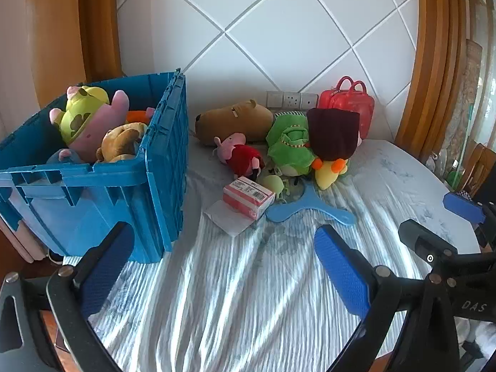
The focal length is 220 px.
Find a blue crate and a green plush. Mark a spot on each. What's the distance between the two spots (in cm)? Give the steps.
Blue crate: at (71, 204), depth ≈ 27.6 cm
Green plush: at (287, 138), depth ≈ 66.7 cm
Offset in the image plane ≈ 45.8 cm
Depth offset = 66.7 - 27.6 = 39.1 cm
Total distance = √(offset in the image plane² + depth offset²) = √(45.8² + 39.1²) = 60.2 cm
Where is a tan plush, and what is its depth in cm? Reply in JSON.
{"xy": [251, 119], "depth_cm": 76.8}
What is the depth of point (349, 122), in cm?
64.2
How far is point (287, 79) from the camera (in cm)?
89.1
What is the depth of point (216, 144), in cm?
75.9
